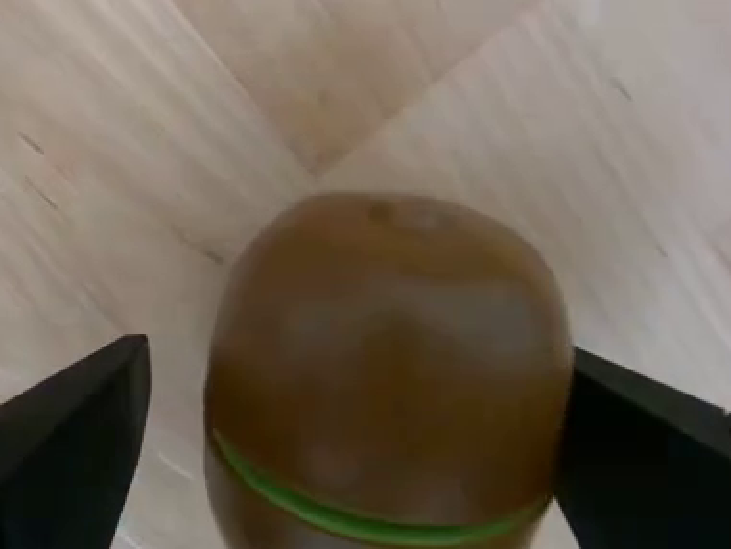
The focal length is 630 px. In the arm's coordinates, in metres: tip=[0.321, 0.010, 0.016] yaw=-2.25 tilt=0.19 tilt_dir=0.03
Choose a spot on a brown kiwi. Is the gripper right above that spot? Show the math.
Brown kiwi: at (386, 392)
Spot straight below the gripper: (335, 361)
Error right in the picture ~ 0.008 m
Error up in the picture ~ 0.005 m, after correcting for the viewing angle (in raw pixels, the point is below the landing spot)
Picture right, in the arm's axes = (cos(yaw), sin(yaw)) = (cos(-2.25), sin(-2.25)) = (-0.628, -0.778)
Picture up, in the arm's axes = (-sin(yaw), cos(yaw)) = (0.778, -0.628)
Move = error right * picture right + error up * picture up = 0.008 * (-0.628, -0.778) + 0.005 * (0.778, -0.628) = (-0.001, -0.009) m
Target = tip + move = (0.321, 0.010) + (-0.001, -0.009) = (0.320, 0.001) m
Length of the move = sqrt((-0.001)**2 + (-0.009)**2) = 0.009 m
Lined up (within 0.02 m)? 0.009 < 0.02, so yes
